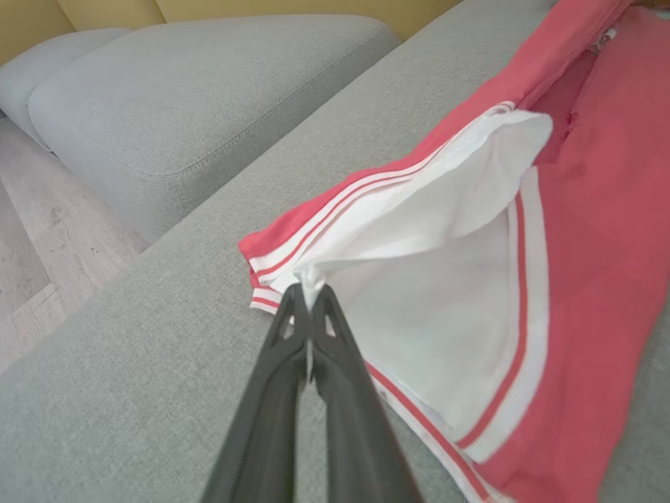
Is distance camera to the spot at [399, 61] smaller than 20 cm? No.
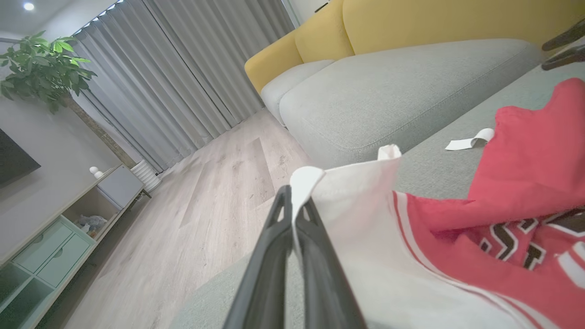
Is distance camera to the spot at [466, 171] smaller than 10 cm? No.
